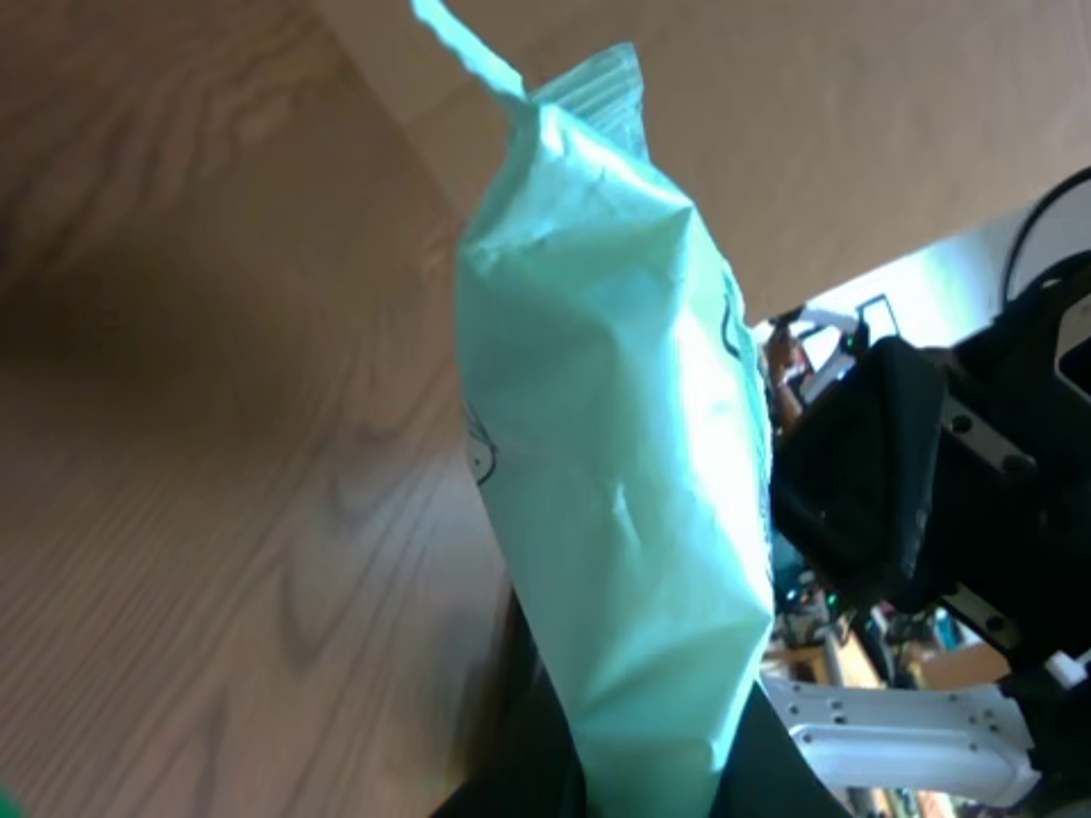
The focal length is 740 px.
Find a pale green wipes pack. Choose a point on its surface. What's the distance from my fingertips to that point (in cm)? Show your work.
Where the fingertips would meet: pixel (623, 671), depth ≈ 9.5 cm
Pale green wipes pack: pixel (608, 353), depth ≈ 6.5 cm
Ahead = object depth − fingertip depth = 6.5 − 9.5 = -3.0 cm
Right of the fingertips ≈ -0.1 cm
Down from the fingertips ≈ -3.9 cm
Straight-line distance = √(ahead² + right² + down²) = √((-3.0)² + (-0.1)² + (-3.9)²) = 4.9 cm
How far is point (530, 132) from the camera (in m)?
0.073
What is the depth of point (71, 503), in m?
0.321
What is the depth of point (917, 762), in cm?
43.7
